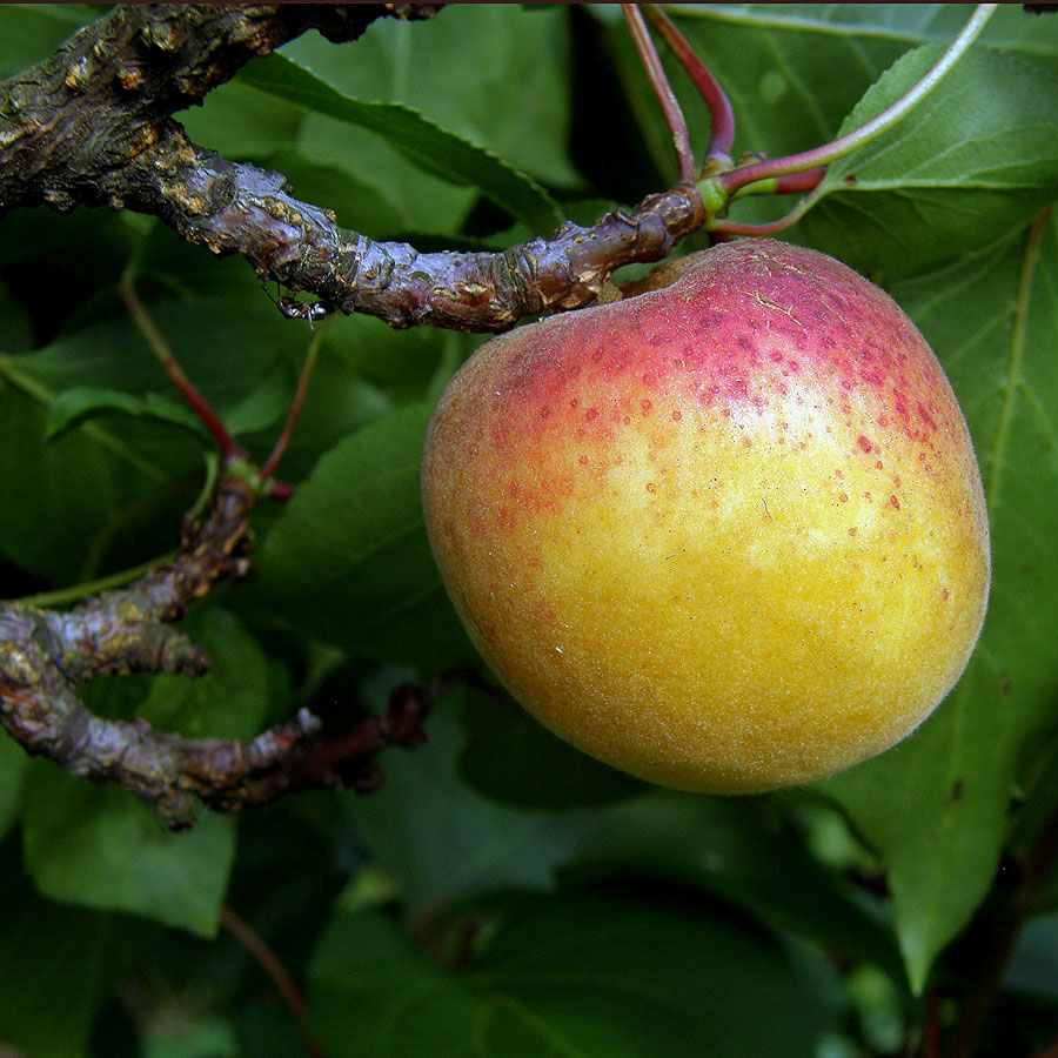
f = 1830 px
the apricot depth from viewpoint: 5.5 inches
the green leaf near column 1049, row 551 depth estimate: 7.2 inches
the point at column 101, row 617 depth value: 6.4 inches
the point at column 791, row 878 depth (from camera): 9.0 inches
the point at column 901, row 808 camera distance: 7.1 inches
